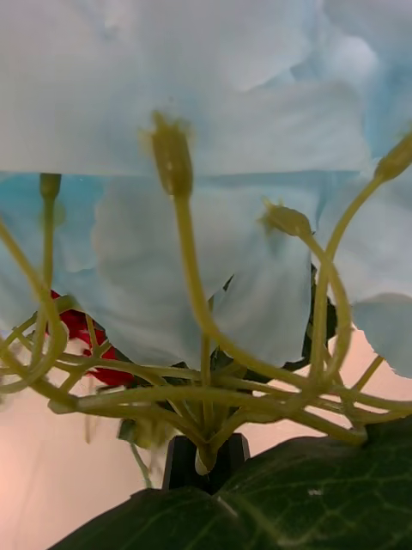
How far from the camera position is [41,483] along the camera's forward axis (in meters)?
0.414

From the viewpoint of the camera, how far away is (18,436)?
45.0 centimetres

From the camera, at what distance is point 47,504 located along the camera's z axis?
40.4cm

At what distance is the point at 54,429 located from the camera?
411 mm

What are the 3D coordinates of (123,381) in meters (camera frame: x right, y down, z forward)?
(-0.070, 0.094, 0.299)

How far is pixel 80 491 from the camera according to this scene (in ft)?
1.237

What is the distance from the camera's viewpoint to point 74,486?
1.256ft

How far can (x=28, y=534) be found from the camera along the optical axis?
41.7 cm

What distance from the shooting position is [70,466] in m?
0.389

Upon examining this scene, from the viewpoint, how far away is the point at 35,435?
16.96 inches
